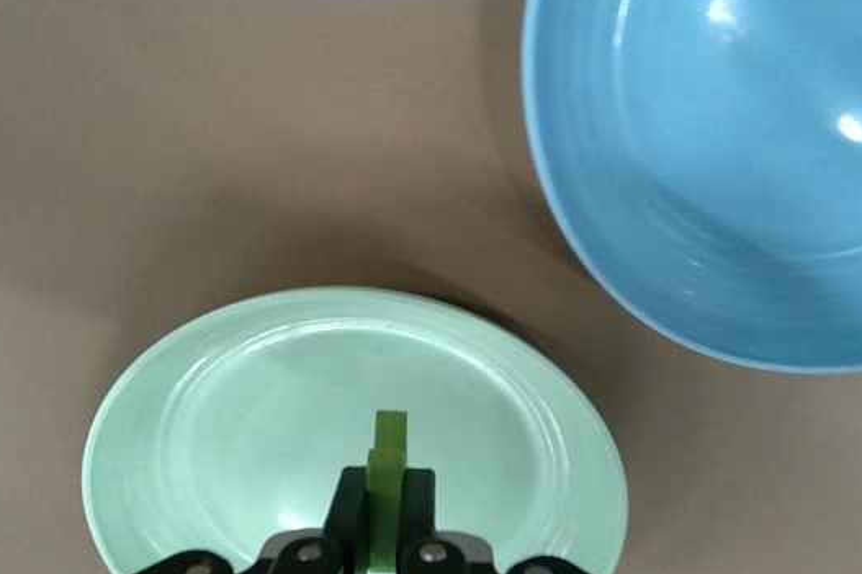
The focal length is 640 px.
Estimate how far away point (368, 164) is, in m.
0.20
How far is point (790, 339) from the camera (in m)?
0.20
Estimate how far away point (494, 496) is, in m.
0.26
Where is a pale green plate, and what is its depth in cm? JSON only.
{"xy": [228, 432], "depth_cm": 24.3}
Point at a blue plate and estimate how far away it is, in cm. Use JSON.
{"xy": [736, 44], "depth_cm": 17.9}
